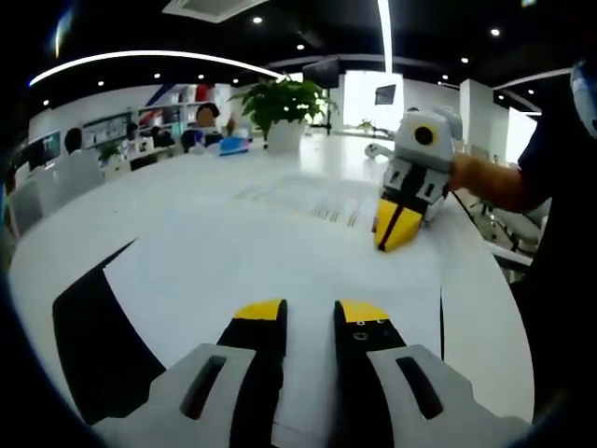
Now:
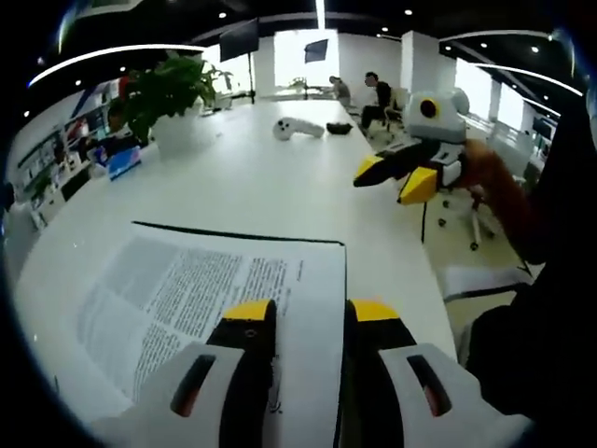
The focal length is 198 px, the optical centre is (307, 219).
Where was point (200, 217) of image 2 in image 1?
[333, 176]
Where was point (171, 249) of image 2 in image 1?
[322, 181]
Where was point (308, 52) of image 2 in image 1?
[378, 95]
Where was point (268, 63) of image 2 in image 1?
[339, 100]
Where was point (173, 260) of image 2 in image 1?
[327, 184]
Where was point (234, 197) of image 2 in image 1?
[352, 174]
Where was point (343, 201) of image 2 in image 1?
hidden
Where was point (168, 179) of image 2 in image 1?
[290, 161]
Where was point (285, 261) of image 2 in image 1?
hidden
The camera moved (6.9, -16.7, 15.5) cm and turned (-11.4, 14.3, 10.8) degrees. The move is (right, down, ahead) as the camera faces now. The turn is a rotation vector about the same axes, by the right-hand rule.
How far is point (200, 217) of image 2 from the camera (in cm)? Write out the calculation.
Same point in image 1: (333, 176)
Lens distortion: too large to triangulate
Depth by eye ≈ 23.2 cm
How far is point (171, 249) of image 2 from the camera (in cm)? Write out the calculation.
Same point in image 1: (322, 181)
Lens distortion: too large to triangulate
Depth by eye ≈ 17.7 cm
